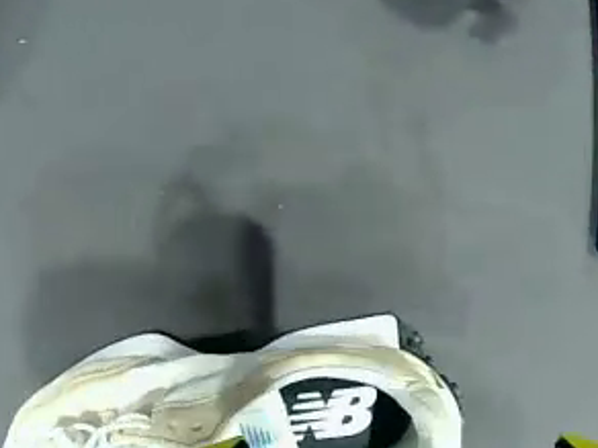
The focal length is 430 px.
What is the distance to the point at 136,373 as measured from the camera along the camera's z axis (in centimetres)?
21.2

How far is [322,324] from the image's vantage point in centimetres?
27.0

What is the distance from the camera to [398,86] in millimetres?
290

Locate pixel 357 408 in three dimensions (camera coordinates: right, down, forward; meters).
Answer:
(0.030, 0.102, 0.224)

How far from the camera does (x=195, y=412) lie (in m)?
0.174

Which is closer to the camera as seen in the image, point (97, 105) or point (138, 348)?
point (138, 348)

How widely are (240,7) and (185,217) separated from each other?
156mm

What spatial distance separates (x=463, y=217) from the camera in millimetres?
282

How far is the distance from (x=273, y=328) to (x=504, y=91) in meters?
0.241

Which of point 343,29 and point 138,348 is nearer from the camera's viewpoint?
point 138,348

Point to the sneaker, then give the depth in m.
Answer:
(263, 430), 0.184 m

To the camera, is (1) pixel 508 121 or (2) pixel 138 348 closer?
(2) pixel 138 348

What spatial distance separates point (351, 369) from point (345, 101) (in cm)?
17.9

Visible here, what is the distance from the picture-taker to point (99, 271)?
0.876 ft

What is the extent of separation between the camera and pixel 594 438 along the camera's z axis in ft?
0.881

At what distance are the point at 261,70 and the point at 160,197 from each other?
0.106m

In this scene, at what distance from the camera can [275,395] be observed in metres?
0.186

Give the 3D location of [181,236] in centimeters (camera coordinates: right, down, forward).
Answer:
(-7.6, 0.6, 27.2)
